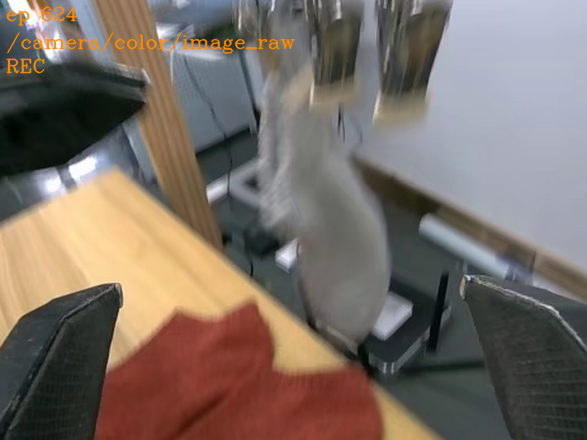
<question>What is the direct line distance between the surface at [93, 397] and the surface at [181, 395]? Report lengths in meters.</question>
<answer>0.241</answer>
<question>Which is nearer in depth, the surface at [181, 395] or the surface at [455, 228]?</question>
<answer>surface at [181, 395]</answer>
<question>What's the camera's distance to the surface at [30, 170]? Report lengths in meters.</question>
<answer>0.149</answer>
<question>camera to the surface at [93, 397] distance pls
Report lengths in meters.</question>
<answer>0.083</answer>
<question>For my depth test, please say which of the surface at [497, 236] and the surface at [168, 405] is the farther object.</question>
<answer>surface at [497, 236]</answer>
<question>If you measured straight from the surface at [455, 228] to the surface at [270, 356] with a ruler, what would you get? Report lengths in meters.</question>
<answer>1.079</answer>
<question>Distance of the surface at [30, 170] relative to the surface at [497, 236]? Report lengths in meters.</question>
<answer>1.218</answer>
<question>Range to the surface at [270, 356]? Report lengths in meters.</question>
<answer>0.326</answer>
